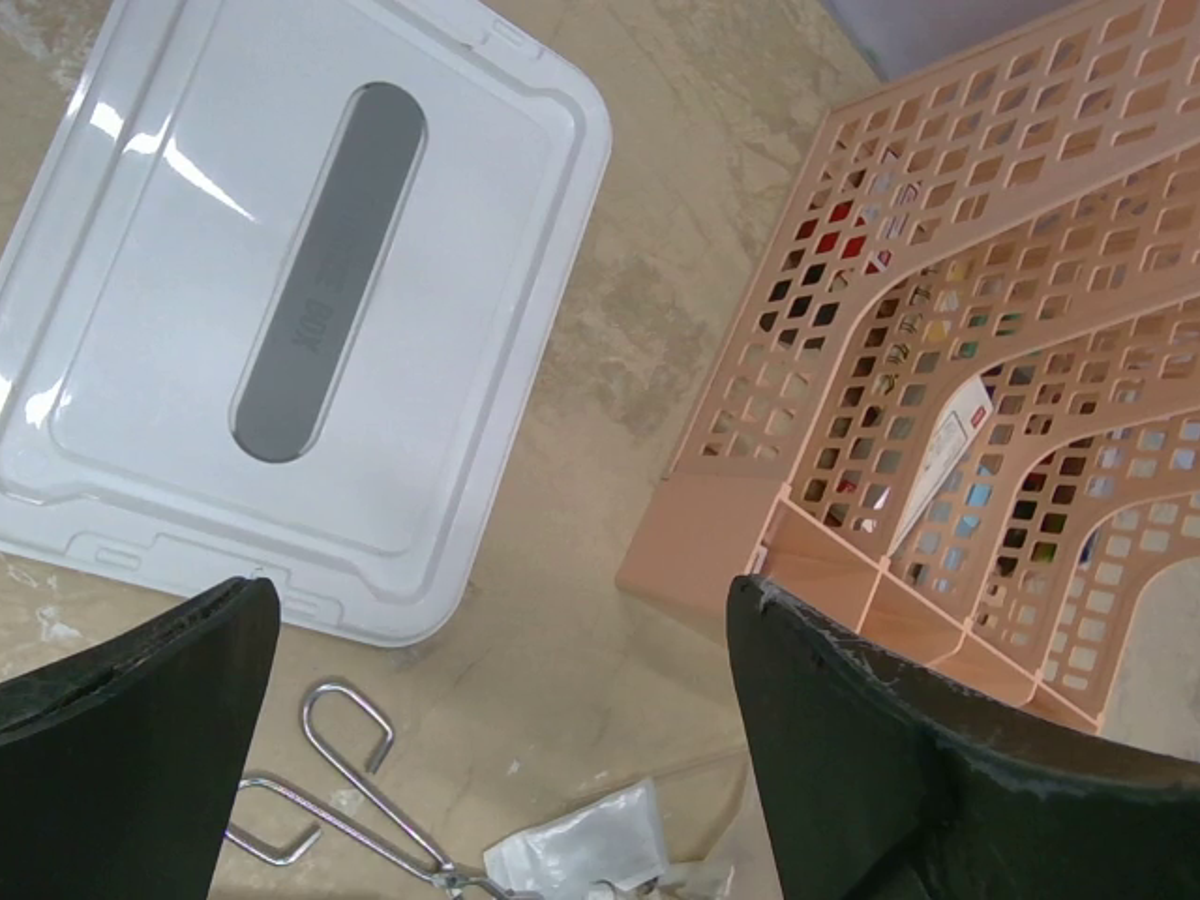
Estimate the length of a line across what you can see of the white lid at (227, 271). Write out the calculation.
Real size: about 21.2 cm
Opposite edges: (27, 205), (534, 374)
Size in pixels = sqrt((534 - 27)^2 + (374 - 205)^2) = 534 px
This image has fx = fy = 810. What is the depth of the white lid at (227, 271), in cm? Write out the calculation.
Distance = focal length * real size / size in pixels = 810 * 21.2 / 534 = 32.2 cm
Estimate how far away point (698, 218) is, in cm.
44.7
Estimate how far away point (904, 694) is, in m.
0.089
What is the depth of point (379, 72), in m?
0.346
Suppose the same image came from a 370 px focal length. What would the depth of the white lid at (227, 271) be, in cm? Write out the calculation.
Distance = focal length * real size / size in pixels = 370 * 21.2 / 534 = 14.7 cm
